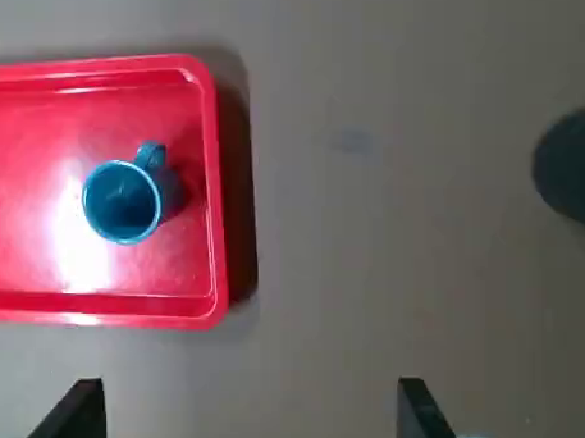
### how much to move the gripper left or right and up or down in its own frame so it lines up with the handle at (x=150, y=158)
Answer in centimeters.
It's 10.9 centimeters left and 6.6 centimeters up in the gripper's frame.

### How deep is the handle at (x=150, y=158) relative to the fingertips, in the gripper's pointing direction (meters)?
Looks like 0.293 meters.

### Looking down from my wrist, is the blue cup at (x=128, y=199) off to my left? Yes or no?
Yes.

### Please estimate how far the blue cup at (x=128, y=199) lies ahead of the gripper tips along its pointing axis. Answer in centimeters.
Something like 34.1 centimeters.

